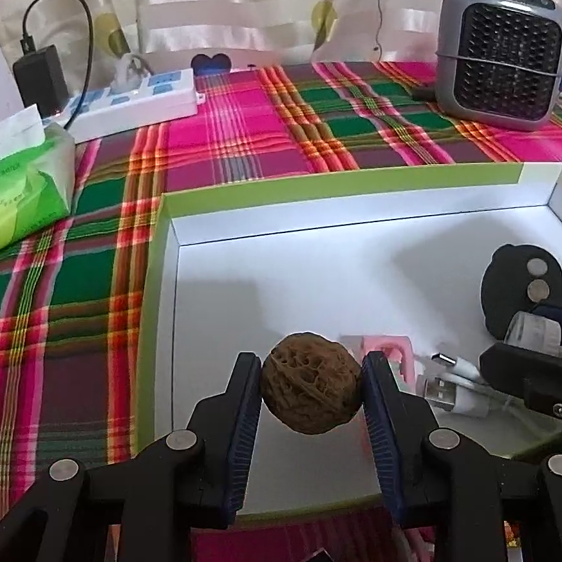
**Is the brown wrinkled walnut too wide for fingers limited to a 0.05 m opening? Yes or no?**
no

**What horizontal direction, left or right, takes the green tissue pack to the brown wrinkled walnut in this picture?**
right

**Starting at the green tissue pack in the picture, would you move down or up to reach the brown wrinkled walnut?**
down

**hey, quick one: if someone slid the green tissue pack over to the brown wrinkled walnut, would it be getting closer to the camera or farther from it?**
closer

